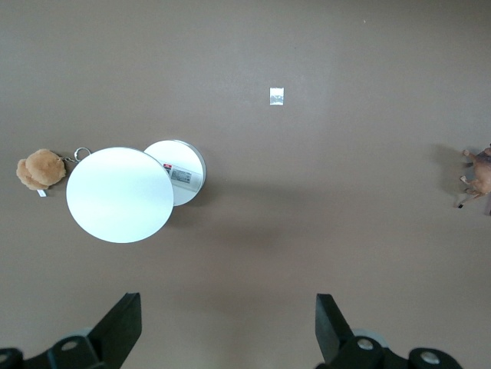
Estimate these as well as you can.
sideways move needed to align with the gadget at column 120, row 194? I'd say 5.4 inches to the left.
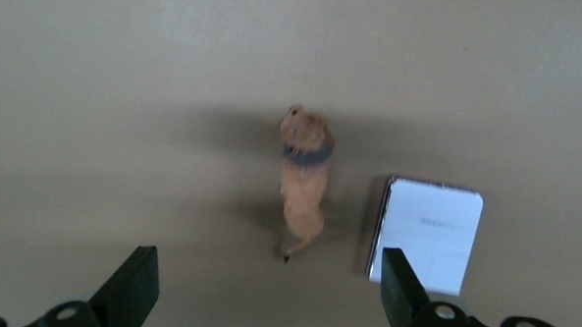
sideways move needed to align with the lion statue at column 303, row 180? I'd say 0.6 inches to the right.
